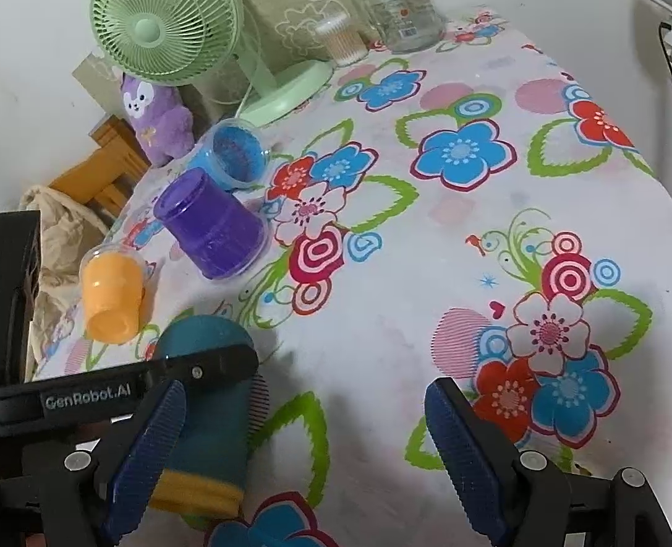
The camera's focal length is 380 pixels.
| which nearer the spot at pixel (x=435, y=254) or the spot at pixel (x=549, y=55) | spot at pixel (x=435, y=254) |
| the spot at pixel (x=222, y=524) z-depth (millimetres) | 167 |
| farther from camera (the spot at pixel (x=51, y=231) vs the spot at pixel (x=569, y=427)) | spot at pixel (x=51, y=231) |
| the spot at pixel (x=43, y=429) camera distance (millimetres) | 97 |
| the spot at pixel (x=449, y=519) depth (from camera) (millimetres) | 127 |
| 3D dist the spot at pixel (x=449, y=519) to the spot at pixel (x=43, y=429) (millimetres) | 160 |
